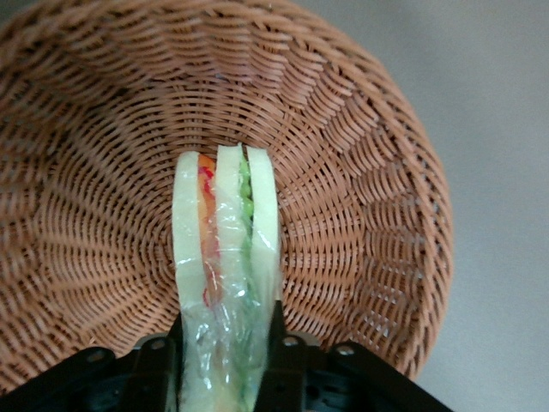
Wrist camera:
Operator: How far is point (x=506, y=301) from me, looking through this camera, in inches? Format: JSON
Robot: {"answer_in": 10}
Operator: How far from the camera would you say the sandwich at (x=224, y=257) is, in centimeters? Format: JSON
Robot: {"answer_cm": 15}
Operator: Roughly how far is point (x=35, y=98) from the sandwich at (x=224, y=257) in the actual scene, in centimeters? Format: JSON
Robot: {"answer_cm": 14}
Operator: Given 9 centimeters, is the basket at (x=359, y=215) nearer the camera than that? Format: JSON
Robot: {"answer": false}
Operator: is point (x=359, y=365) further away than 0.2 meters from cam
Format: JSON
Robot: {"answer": false}
